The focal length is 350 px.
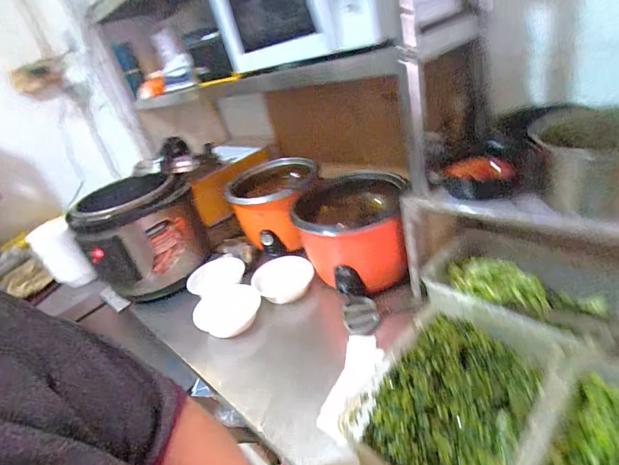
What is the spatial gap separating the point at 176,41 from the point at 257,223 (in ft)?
1.843

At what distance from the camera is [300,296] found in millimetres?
849

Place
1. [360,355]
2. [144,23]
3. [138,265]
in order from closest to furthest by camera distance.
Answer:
[360,355]
[138,265]
[144,23]

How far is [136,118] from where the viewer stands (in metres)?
1.318

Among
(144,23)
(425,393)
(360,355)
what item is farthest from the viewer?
(144,23)

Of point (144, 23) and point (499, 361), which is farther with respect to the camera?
point (144, 23)

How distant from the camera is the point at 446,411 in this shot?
50.8cm

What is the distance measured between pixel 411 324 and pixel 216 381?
0.416 meters

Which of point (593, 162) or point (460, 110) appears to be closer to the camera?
point (593, 162)

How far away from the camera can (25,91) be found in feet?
4.416

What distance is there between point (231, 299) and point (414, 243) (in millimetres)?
469

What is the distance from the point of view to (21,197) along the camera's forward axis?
4.574 feet

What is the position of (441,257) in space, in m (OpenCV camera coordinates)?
(0.270, 0.052, 0.713)

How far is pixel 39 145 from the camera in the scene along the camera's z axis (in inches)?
55.43

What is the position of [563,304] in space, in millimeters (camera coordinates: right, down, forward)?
(435, 123, 598)

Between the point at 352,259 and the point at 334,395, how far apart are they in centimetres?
40.7

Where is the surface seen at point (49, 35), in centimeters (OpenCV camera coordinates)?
(-92.1, -69.9, 123.6)

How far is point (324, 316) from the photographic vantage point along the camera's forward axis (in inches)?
31.49

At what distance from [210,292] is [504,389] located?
2.216 feet

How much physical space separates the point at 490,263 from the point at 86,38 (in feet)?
4.700

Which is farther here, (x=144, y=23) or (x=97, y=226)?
(x=144, y=23)

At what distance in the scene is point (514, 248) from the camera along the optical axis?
70.8cm

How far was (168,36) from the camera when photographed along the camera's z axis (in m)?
0.996
